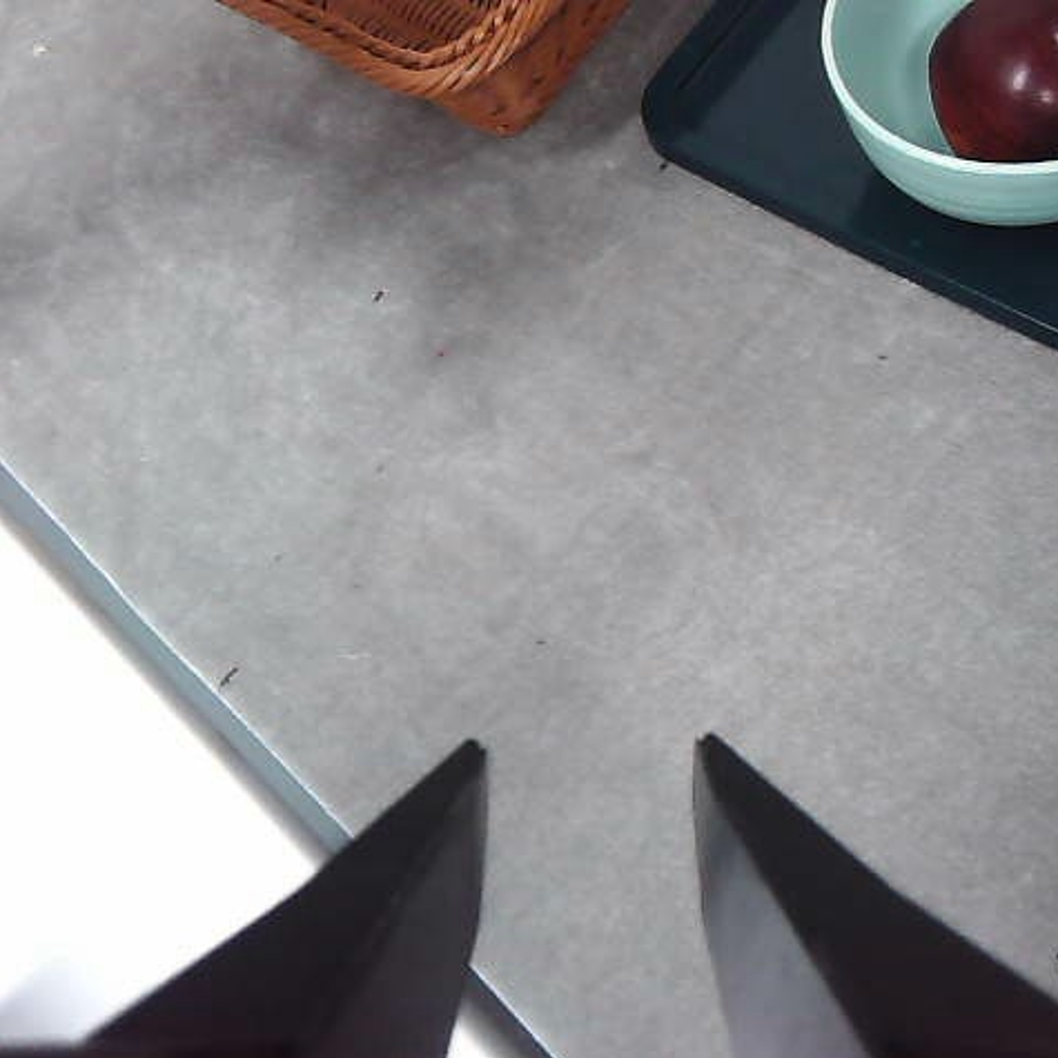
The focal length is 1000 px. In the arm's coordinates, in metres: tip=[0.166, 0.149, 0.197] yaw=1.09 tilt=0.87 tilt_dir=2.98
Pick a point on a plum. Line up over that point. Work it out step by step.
Plum: at (1047, 74)
Spot straight below the gripper: (806, 906)
Error right in the image: about 0.093 m
Error up in the image: about 0.210 m
Image right, in the arm's axes = (cos(yaw), sin(yaw)) = (cos(1.09), sin(1.09)) = (0.462, 0.887)
Image up, in the arm's axes = (-sin(yaw), cos(yaw)) = (-0.887, 0.462)
Move = error right * image right + error up * image up = 0.093 * (0.462, 0.887) + 0.210 * (-0.887, 0.462) = (-0.143, 0.180) m
Goal = tip + move = (0.166, 0.149) + (-0.143, 0.180) = (0.023, 0.329) m
Length of the move = sqrt((-0.143)^2 + 0.180^2) = 0.230 m
Lined up already (within 0.02 m)? 0.230 >= 0.02, so no
